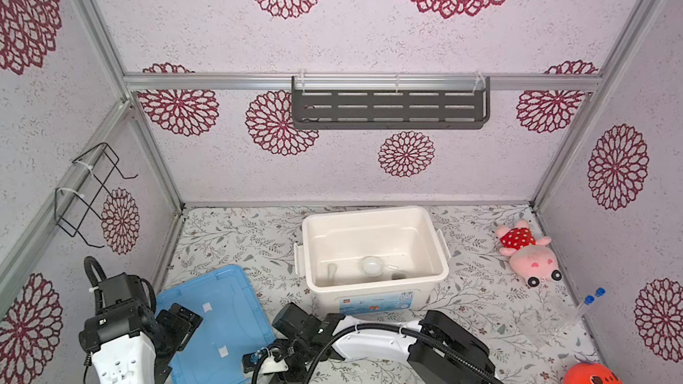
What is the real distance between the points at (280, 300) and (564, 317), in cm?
73.7
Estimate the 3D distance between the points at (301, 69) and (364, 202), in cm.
47.7
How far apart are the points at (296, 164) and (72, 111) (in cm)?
56.4
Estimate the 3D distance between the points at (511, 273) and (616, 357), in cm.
31.5
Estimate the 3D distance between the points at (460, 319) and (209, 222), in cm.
79.4
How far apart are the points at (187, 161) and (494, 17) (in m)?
0.903
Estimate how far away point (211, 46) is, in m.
0.895
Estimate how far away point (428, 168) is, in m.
1.191
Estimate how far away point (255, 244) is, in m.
1.138
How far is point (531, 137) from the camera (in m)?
1.104
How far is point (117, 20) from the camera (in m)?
0.849
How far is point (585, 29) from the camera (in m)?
0.873
